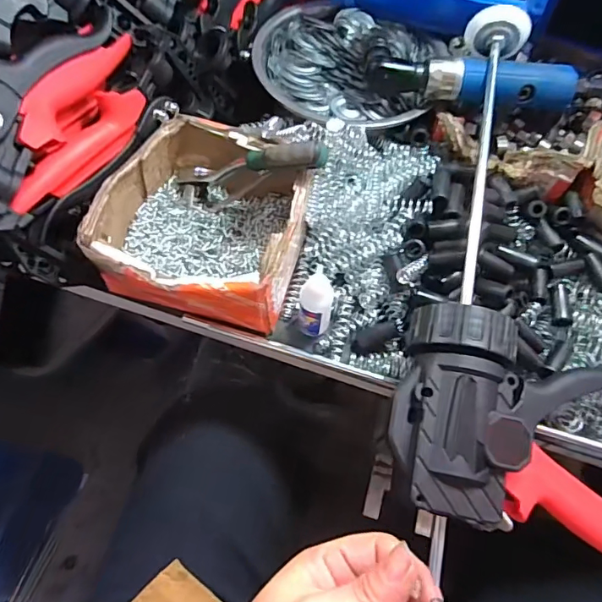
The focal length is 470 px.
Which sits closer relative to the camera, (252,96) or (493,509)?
(493,509)

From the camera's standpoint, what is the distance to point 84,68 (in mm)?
353

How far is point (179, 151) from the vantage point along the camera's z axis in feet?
1.405

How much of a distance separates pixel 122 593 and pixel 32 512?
47.5cm

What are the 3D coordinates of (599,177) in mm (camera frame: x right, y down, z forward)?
(254, -105, 402)

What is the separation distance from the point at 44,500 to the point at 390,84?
0.817 metres

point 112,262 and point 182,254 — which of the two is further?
point 182,254

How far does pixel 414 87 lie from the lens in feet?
1.336

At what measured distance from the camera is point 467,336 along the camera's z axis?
0.951 ft

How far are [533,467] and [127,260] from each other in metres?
0.302

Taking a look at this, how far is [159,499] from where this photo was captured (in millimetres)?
412

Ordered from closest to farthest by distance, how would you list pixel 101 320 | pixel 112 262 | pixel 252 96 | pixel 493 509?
pixel 493 509, pixel 112 262, pixel 252 96, pixel 101 320

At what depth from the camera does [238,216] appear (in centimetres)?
43.3

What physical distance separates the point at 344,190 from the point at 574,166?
0.640 ft

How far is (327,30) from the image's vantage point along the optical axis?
485mm

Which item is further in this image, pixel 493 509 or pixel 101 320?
pixel 101 320

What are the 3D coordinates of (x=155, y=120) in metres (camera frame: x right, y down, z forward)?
(-0.122, -0.151, 0.396)

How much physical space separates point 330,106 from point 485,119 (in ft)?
0.455

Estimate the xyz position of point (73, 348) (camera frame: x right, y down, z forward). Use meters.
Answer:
(-0.371, 0.078, 0.772)

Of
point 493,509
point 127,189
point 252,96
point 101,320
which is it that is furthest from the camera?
point 101,320

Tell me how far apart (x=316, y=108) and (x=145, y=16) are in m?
0.163

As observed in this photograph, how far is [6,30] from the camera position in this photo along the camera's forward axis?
1.031 ft

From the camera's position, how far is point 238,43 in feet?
1.491
